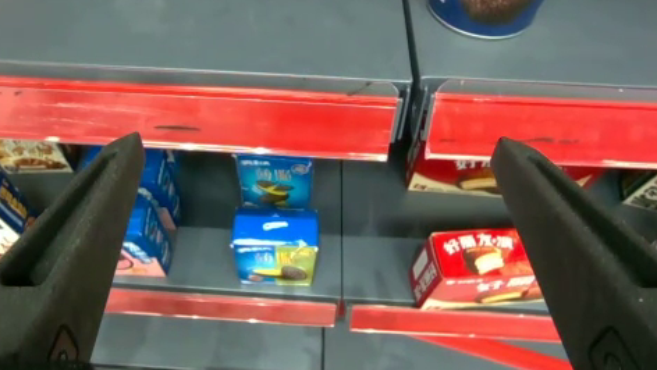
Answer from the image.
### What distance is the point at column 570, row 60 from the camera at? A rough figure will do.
approx. 29 centimetres

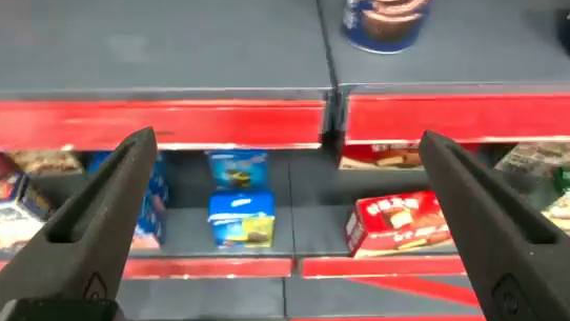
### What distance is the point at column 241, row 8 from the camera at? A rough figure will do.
approx. 33 centimetres

